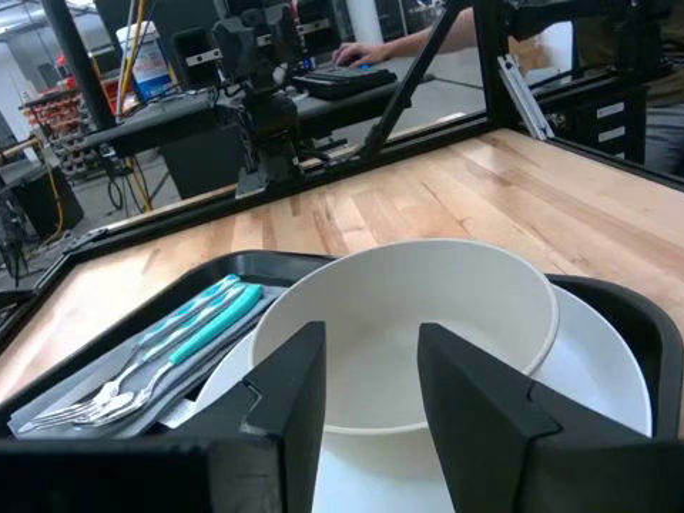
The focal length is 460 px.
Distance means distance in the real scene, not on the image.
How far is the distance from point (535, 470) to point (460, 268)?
0.853 ft

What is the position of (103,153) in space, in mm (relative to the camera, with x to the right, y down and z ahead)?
(-540, -234, 1025)

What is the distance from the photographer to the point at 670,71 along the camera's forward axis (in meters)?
0.76

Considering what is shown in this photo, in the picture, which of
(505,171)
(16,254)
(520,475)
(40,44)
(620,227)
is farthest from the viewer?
(40,44)

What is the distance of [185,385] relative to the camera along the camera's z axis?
36.2 centimetres

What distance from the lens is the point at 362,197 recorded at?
63.9 cm

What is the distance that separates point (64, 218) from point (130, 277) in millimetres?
3557

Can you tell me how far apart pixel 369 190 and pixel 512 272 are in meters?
0.40

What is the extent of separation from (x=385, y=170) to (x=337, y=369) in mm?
454

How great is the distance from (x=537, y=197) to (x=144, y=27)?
1.16 m

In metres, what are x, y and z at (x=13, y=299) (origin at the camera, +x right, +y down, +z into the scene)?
(-0.437, 0.058, 0.597)

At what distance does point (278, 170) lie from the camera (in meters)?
0.72

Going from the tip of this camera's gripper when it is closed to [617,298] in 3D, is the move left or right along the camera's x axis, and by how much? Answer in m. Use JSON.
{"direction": "right", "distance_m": 0.168}

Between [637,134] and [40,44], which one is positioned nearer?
[637,134]

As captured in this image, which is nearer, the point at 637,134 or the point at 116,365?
the point at 116,365

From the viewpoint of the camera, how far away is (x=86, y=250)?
0.73m

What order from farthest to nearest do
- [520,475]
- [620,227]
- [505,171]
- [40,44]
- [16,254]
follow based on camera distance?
1. [40,44]
2. [16,254]
3. [505,171]
4. [620,227]
5. [520,475]

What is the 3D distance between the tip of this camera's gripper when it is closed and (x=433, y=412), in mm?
23

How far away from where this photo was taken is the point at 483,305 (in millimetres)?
299

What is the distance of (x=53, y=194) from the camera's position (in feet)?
11.63

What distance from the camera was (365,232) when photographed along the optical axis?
20.99 inches

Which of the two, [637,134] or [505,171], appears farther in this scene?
[637,134]

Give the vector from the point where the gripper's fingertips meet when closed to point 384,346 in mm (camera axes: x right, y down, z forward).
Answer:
(22, 45, 221)

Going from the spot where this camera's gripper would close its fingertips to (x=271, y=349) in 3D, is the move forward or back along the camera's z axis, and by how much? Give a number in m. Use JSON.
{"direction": "forward", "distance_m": 0.160}

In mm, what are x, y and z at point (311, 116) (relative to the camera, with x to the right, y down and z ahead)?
(-64, -288, 949)

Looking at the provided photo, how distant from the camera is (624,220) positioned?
41.2 cm

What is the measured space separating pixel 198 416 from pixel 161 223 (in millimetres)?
728
